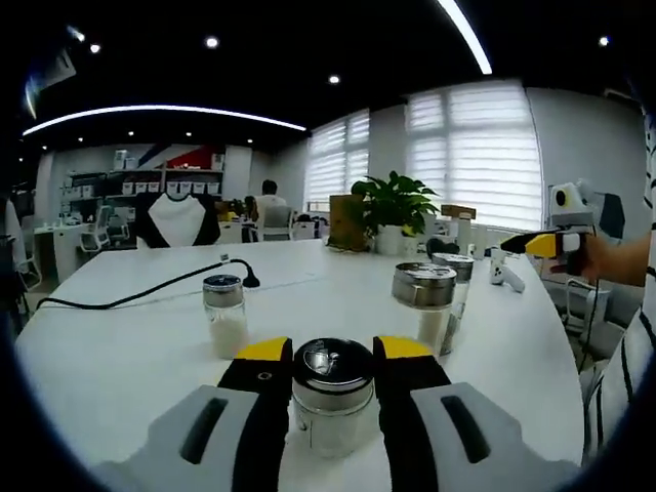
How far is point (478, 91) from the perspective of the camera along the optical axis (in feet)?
5.367

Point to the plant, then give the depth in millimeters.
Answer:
[393,205], 850 millimeters

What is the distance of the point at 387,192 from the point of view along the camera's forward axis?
879 millimetres

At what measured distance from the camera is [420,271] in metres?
0.163

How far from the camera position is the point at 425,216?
50.29 inches

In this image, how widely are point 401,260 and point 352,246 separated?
23.8 cm

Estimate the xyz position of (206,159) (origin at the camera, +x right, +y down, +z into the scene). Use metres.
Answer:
(-2.967, -1.942, 4.061)

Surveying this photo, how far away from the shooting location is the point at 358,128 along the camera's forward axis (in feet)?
10.327

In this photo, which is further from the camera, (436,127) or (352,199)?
(436,127)

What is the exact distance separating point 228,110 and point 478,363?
3.861m

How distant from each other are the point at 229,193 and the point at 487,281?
495.0 centimetres

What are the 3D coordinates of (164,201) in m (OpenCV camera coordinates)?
(-0.827, -0.204, 0.789)

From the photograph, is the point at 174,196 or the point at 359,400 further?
the point at 174,196

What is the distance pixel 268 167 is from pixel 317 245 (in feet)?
15.949

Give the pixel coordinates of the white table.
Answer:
(123, 347)

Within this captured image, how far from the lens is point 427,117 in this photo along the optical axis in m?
2.223

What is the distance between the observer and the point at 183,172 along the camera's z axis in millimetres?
3664

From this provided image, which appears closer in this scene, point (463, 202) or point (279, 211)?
point (463, 202)

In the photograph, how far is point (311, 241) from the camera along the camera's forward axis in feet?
3.970
